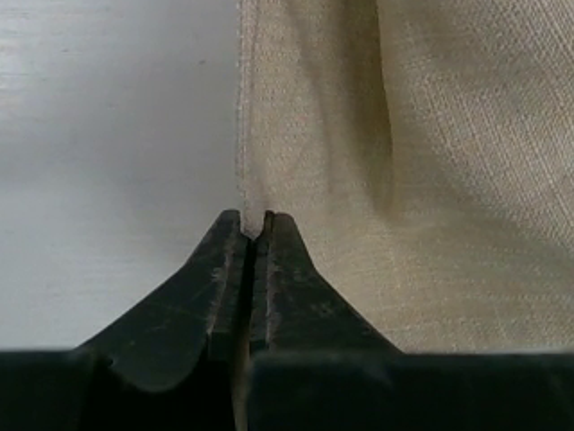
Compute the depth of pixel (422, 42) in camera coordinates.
15 cm
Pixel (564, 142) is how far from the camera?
15 cm
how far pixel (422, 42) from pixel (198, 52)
6 cm
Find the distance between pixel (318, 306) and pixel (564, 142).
9 cm
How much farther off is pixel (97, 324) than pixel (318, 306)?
12 cm
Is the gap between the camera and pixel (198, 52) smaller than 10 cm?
no
